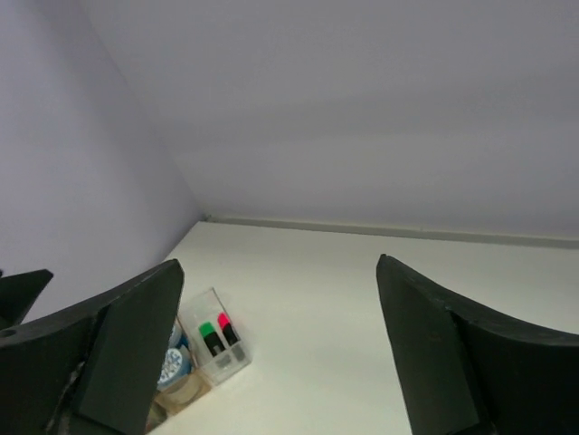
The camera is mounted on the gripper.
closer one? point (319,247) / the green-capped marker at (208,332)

green-capped marker at (208,332)

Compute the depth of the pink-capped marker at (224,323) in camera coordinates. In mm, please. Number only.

668

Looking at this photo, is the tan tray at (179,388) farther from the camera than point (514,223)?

no

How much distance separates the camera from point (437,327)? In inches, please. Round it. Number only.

3

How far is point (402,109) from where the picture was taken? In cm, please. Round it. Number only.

59

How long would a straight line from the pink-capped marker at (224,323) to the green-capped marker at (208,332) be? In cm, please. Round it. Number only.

4

